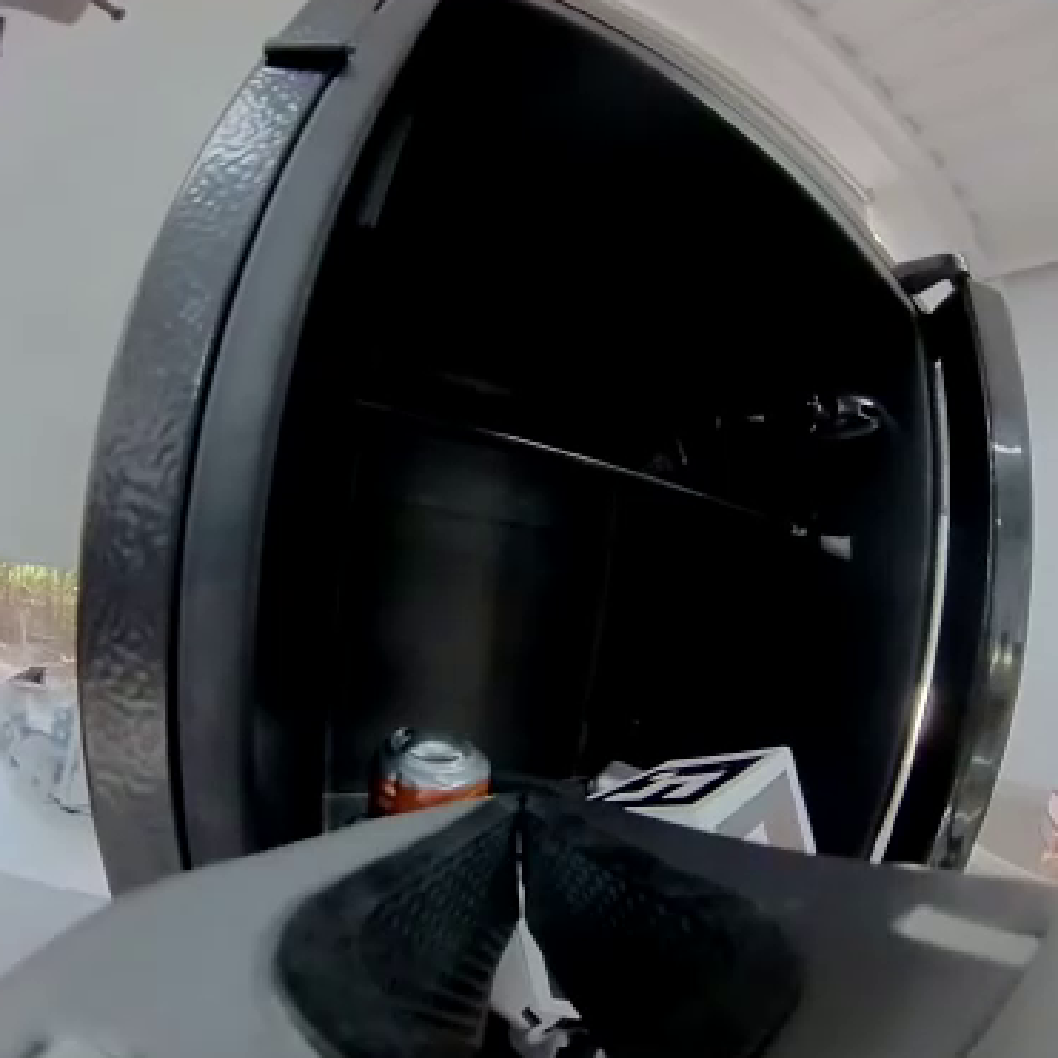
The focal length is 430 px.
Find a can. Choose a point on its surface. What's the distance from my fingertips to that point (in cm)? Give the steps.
Where the fingertips would meet: at (551, 788), depth ≈ 11.0 cm
Can: at (429, 771), depth ≈ 20.3 cm
Ahead = object depth − fingertip depth = 20.3 − 11.0 = 9.3 cm
Right of the fingertips ≈ -5.4 cm
Down from the fingertips ≈ 3.7 cm
Straight-line distance = √(ahead² + right² + down²) = √(9.3² + (-5.4)² + 3.7²) = 11.4 cm
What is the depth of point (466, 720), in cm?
42.2
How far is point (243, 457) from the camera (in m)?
0.069
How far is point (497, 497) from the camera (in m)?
0.417
